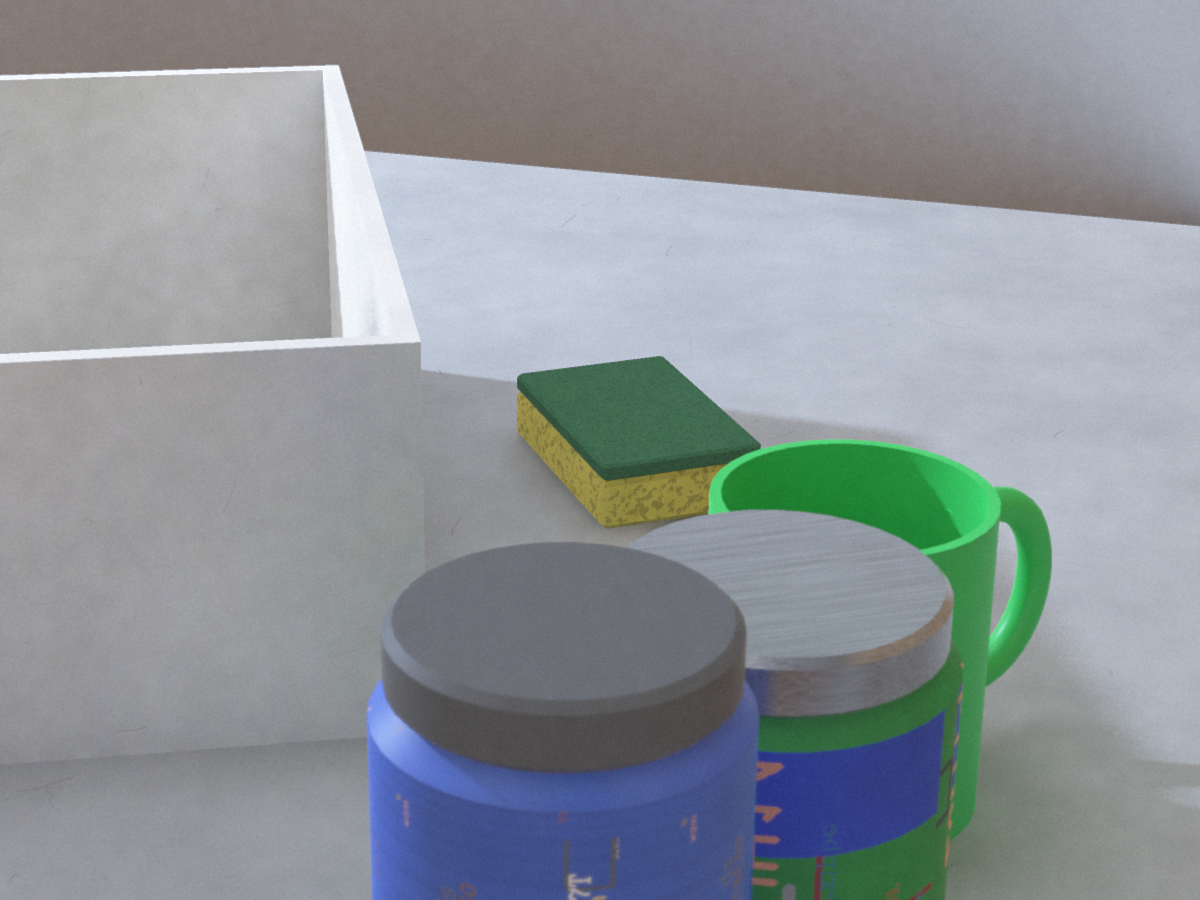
I want to know how far the jar at (562, 732) is from the sponge at (629, 437). Tell me briefly.
Answer:
16 inches
From where this photo was taken, how far away is the jar at (562, 732)? Tell me briefly.
Answer:
The depth is 17 inches.
Tell me how far into the scene the sponge at (629, 437) sits, measured from the camera. Tell me briefly.
Answer:
About 33 inches.
At what distance from the camera does the spot at pixel (498, 794) appear? Tell me briefly.
Answer:
Roughly 17 inches from the viewpoint.
